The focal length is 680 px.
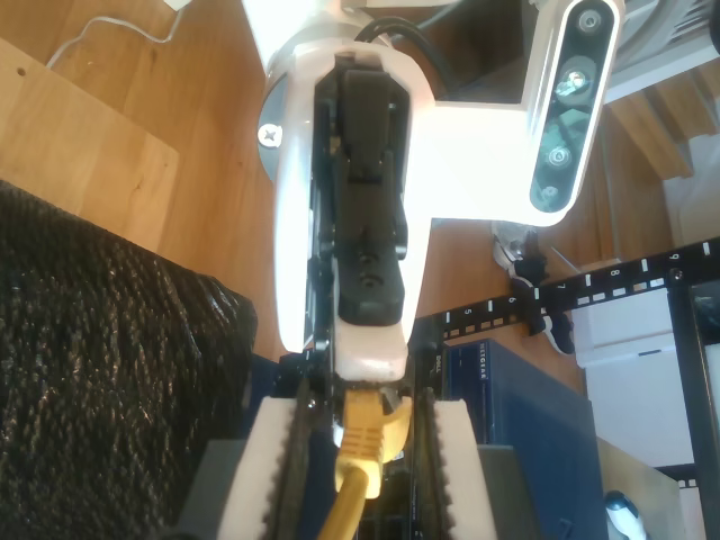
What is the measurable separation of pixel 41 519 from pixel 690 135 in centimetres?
393.2

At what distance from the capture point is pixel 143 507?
534 millimetres

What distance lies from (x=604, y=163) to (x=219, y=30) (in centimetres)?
213.0

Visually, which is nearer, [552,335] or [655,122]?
[552,335]

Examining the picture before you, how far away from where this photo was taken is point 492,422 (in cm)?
55.0

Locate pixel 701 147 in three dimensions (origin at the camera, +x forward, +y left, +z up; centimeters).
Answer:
(376.4, -181.4, 65.0)

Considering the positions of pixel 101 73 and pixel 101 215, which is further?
pixel 101 73

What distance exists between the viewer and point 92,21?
5.503 feet

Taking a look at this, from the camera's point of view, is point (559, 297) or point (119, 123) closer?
point (559, 297)

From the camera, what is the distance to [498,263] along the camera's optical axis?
3.071 meters

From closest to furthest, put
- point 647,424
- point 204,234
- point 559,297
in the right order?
1. point 559,297
2. point 204,234
3. point 647,424

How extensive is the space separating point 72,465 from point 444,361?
303 mm

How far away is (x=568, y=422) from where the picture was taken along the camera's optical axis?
658mm

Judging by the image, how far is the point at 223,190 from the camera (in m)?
1.878

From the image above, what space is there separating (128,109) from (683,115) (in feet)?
9.915

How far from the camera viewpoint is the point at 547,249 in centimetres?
295.2

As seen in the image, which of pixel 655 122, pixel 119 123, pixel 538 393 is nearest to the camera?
pixel 538 393

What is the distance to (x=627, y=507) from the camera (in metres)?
0.752

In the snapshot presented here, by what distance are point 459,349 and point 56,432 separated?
322mm

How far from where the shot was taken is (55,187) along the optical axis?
636 mm

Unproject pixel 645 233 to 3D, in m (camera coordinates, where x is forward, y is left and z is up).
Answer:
(3.658, -1.467, 0.179)

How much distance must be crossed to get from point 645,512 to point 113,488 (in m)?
0.632

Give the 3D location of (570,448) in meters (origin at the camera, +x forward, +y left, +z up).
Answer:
(0.648, -0.190, -0.170)
